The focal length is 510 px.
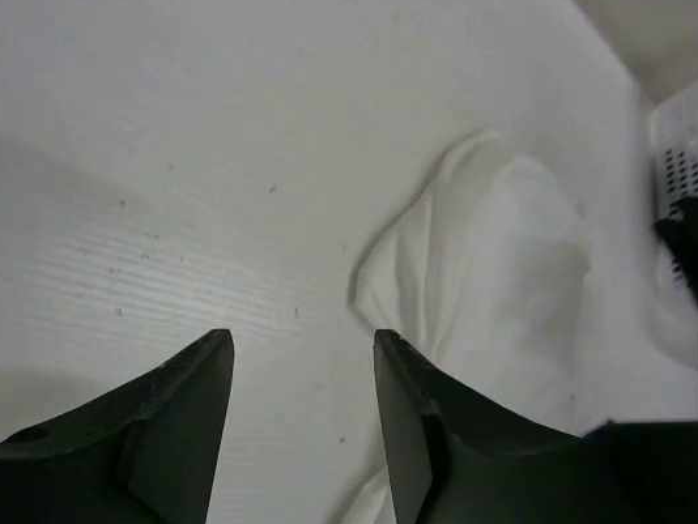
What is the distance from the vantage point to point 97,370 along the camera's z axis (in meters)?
0.19

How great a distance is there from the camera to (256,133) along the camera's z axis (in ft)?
0.86

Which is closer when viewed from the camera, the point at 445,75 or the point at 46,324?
the point at 46,324

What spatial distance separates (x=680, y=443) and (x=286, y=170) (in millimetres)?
251

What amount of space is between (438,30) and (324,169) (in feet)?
0.57

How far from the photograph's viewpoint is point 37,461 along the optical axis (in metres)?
0.05

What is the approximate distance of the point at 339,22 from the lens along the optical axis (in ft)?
1.04

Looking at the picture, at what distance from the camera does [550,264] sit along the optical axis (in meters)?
0.46

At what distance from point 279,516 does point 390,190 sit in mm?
198

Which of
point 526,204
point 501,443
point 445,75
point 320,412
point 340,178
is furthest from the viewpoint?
point 526,204

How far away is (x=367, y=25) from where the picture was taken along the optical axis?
33.5 cm

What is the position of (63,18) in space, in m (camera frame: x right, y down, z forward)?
(-0.117, -0.100, 0.204)

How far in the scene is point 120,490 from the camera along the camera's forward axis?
0.222 ft

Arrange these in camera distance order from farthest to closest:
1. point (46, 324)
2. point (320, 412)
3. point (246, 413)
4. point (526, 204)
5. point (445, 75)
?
point (526, 204) → point (445, 75) → point (320, 412) → point (246, 413) → point (46, 324)

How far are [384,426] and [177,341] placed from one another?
12.0 centimetres

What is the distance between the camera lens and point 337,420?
270mm

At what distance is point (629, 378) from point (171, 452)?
55.9 cm

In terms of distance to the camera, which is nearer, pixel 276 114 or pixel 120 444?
pixel 120 444

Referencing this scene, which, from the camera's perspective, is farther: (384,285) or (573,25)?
(573,25)

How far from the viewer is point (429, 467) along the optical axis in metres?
0.08

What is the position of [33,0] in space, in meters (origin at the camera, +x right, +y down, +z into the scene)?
(-0.125, -0.104, 0.197)

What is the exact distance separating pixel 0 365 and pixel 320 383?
0.482ft

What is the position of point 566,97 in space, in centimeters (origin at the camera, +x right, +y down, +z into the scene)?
(21.8, -16.5, 53.2)
